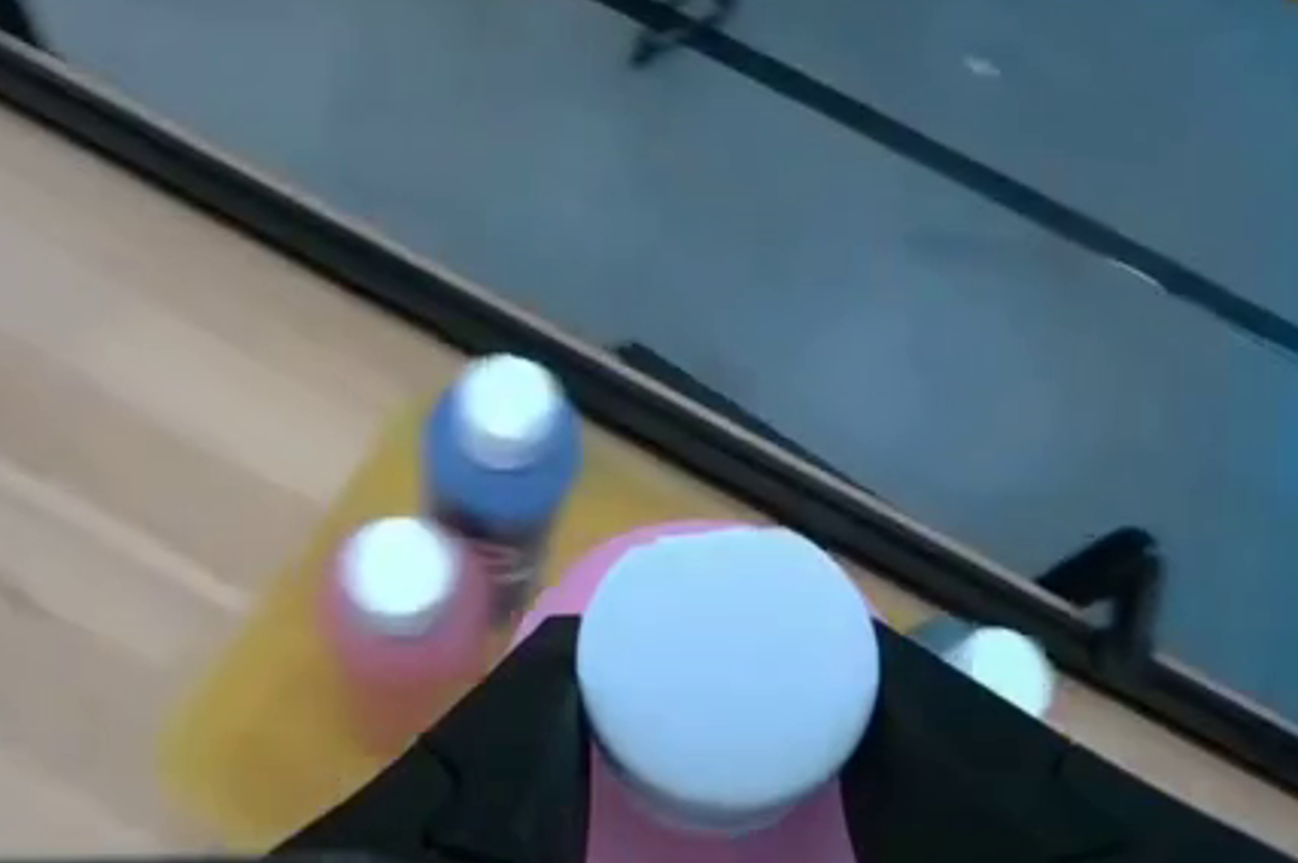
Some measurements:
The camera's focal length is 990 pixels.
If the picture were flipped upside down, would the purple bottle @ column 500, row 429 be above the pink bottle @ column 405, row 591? no
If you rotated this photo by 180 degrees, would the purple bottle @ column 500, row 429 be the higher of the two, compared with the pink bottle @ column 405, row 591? no
